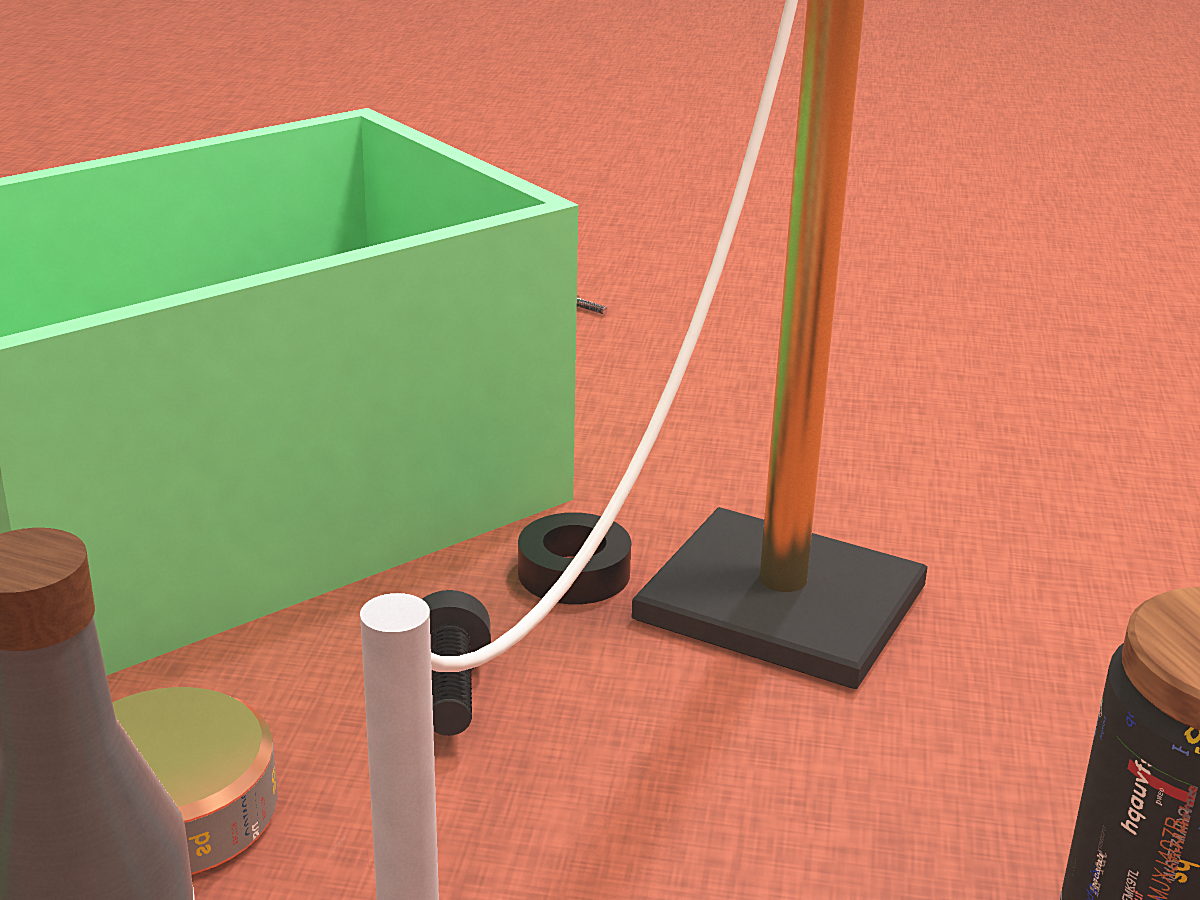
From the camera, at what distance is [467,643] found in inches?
28.76

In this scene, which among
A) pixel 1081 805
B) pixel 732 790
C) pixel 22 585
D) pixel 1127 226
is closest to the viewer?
pixel 22 585

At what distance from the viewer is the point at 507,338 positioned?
0.815 m

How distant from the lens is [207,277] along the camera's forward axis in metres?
0.910

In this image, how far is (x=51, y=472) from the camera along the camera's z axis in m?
0.684

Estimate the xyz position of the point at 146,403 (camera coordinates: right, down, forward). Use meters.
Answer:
(-0.195, -0.020, 0.699)

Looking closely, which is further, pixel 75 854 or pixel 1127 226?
pixel 1127 226

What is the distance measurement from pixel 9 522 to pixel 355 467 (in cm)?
16.8

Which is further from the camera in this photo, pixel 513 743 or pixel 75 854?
pixel 513 743

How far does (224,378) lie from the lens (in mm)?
719

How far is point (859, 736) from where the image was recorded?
2.346 feet

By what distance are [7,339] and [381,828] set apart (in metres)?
0.289

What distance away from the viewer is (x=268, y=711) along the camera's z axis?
721mm

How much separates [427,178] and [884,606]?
0.343 metres

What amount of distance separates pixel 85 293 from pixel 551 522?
280mm

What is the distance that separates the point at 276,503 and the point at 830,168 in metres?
0.299

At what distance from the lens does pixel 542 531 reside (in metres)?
0.824

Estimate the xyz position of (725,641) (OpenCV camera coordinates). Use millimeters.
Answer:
(59, 90, 767)

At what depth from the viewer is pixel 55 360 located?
66.5 centimetres

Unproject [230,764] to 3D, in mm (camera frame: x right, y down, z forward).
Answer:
(-144, 123, 635)

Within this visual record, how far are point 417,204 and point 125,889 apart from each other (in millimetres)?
548

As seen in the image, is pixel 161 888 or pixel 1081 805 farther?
pixel 1081 805

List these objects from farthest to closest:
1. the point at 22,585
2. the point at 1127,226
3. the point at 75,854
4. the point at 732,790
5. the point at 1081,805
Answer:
1. the point at 1127,226
2. the point at 732,790
3. the point at 1081,805
4. the point at 75,854
5. the point at 22,585
